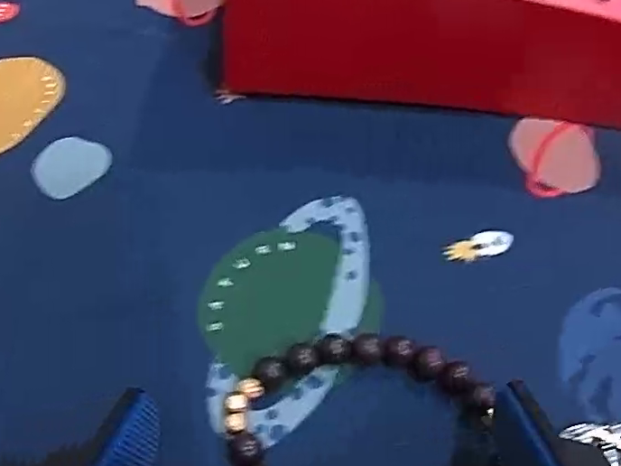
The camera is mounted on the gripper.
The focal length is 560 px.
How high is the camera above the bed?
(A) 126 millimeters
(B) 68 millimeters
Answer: (A)
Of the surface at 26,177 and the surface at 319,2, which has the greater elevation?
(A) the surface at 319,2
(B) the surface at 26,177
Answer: (A)
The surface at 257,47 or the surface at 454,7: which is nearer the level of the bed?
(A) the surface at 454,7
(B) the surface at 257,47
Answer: (B)
